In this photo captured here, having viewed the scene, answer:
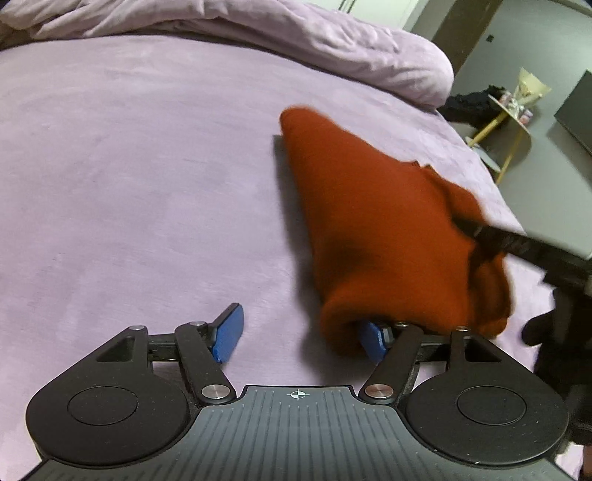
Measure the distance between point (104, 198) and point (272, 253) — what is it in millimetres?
143

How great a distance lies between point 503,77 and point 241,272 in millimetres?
2825

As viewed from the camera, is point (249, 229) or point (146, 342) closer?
point (146, 342)

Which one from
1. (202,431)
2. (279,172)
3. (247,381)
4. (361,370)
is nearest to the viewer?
(202,431)

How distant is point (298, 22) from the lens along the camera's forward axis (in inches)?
19.01

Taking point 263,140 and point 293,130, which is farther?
point 263,140

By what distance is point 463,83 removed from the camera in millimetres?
2112

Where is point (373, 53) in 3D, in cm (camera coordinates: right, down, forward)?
(20.5, -51.1, 58.8)

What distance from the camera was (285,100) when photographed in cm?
38.0

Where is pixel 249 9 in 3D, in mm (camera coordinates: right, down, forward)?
(-108, -538, 453)

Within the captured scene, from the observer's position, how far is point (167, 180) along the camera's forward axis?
0.211 m

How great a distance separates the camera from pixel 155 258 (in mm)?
166

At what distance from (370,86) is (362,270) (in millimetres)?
673

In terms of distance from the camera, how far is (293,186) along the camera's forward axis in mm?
255

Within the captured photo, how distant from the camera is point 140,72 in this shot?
0.318 m

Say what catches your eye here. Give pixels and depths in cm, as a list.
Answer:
- rust-red knit sweater (374, 222): 14.5 cm
- yellow-legged side table (491, 128): 146.3 cm
- rolled purple duvet (259, 37): 52.3 cm
- purple bed (148, 167): 21.3 cm

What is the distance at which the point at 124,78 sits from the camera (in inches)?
11.62

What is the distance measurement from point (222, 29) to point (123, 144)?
0.504m
